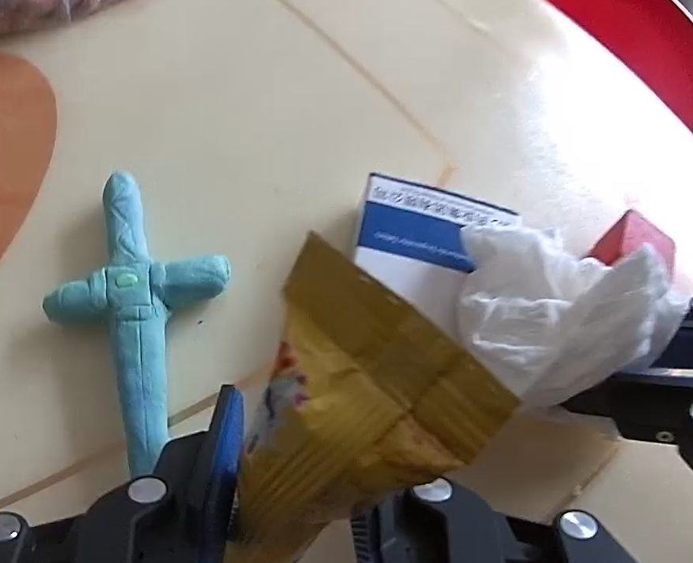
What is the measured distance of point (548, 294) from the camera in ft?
0.45

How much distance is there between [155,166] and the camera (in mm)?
191

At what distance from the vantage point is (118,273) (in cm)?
14.7

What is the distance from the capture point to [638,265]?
0.11 m

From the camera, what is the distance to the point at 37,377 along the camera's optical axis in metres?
0.14

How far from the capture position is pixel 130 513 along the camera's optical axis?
6.6 centimetres

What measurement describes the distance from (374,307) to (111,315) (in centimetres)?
10.6

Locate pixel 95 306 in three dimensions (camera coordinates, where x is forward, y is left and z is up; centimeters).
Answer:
(14.3, 8.2, -0.8)

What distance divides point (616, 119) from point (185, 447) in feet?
0.98

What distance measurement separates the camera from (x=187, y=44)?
0.23 meters

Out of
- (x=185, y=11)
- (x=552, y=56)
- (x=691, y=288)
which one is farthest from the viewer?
(x=552, y=56)

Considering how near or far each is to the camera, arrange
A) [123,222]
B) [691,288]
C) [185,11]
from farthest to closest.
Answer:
[185,11] → [691,288] → [123,222]

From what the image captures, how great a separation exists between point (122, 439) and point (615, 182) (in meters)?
0.26

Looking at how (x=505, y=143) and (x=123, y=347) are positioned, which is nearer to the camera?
(x=123, y=347)

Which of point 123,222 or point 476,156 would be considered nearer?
point 123,222

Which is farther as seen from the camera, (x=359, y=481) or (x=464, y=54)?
(x=464, y=54)

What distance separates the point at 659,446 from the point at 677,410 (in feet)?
0.26

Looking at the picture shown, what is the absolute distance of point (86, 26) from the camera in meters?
0.23

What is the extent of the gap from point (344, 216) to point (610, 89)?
22.6 centimetres

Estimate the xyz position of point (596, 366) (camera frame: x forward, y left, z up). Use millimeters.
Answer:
(115, -67, -22)

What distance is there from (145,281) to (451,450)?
0.393 ft

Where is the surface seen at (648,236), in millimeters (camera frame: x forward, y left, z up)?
(174, -127, 19)

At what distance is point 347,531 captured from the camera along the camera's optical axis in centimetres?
13.8
